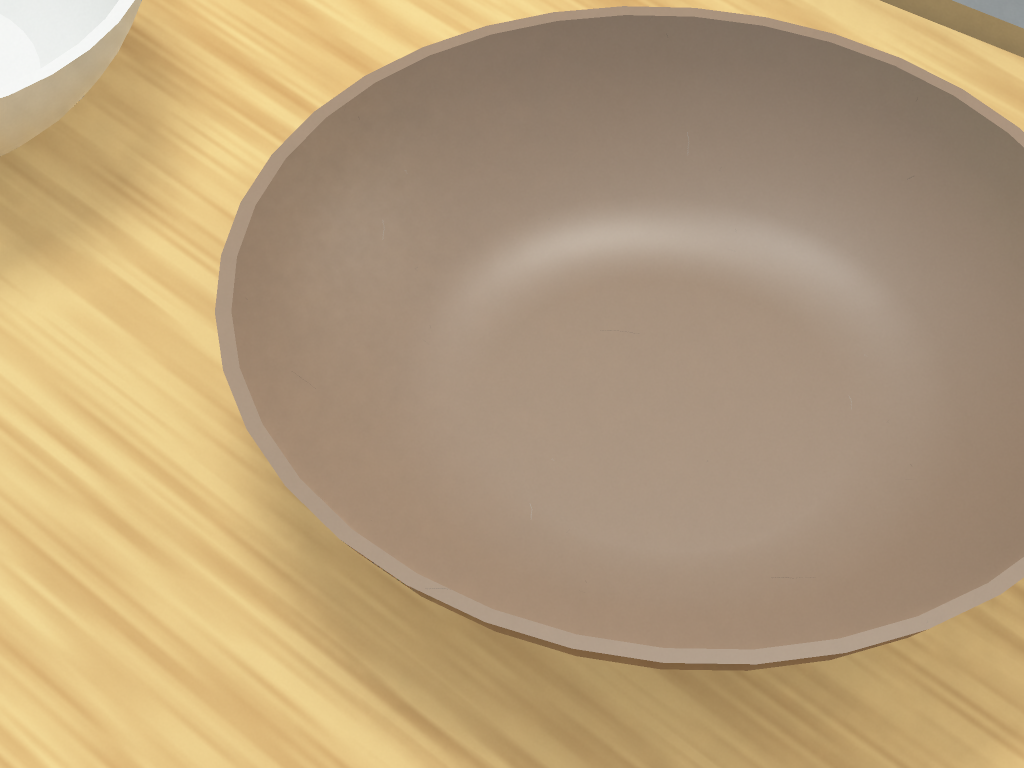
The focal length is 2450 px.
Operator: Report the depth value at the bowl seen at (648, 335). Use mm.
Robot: Around 489 millimetres.
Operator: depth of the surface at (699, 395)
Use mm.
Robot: Around 478 millimetres.
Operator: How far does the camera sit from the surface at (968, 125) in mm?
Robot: Around 493 millimetres.
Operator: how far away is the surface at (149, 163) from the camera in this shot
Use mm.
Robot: Around 526 millimetres.
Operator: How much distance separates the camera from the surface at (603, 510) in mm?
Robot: Around 457 millimetres.
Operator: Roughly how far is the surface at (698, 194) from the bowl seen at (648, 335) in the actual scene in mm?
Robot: Around 39 millimetres.
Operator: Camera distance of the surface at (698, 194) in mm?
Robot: Around 511 millimetres.
